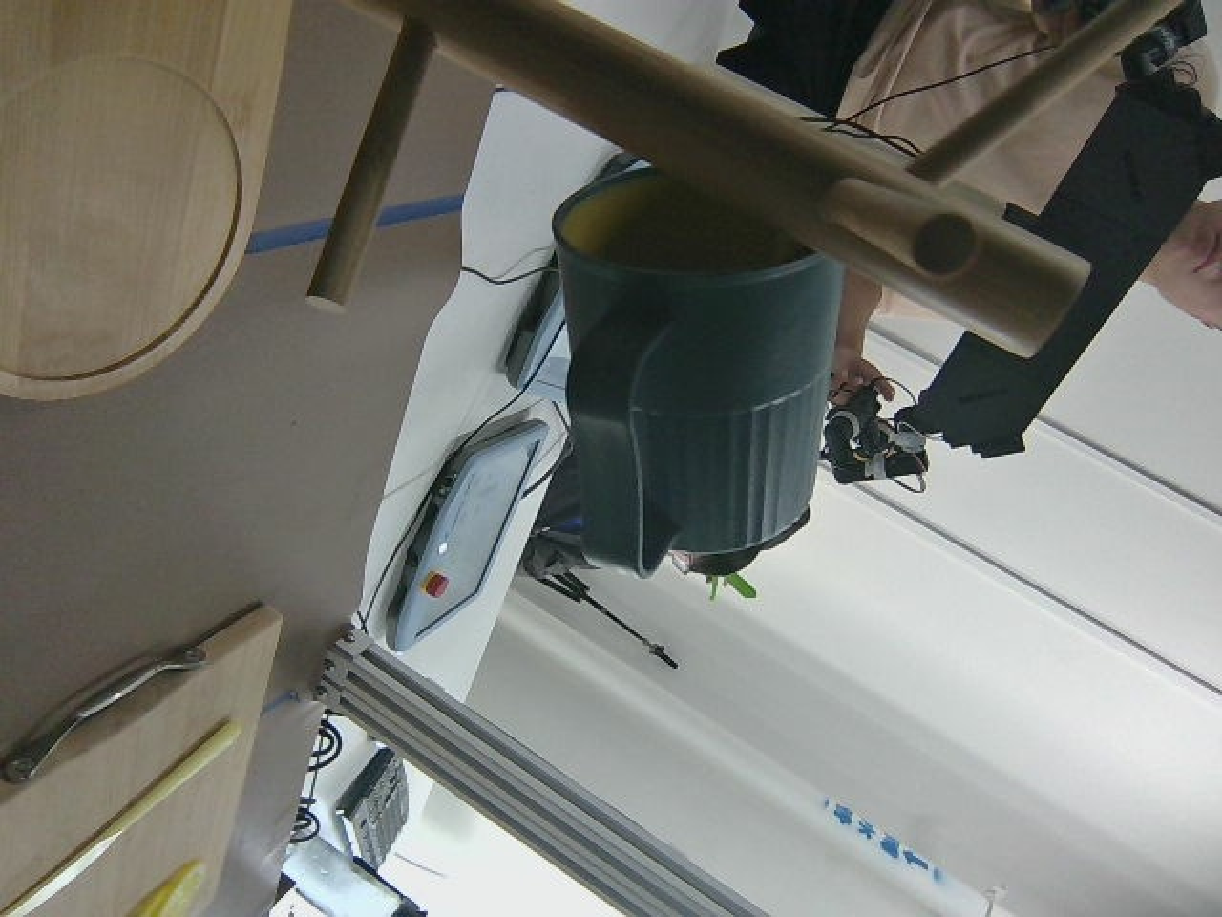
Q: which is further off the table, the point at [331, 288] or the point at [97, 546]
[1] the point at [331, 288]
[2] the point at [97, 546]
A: [1]
